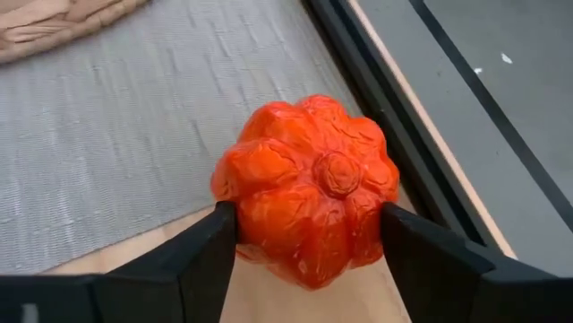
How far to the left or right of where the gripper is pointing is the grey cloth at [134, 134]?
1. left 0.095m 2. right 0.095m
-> 1.
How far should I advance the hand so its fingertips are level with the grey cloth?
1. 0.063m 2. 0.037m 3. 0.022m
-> 1.
